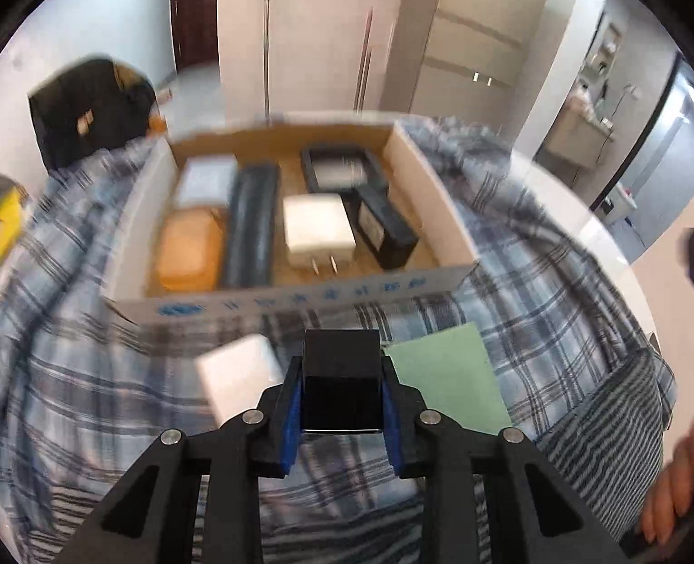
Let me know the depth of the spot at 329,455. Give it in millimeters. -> approximately 131 mm
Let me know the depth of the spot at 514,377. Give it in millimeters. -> approximately 170 mm
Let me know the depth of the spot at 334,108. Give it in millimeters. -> approximately 1424 mm
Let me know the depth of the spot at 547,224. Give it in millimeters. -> approximately 235 mm
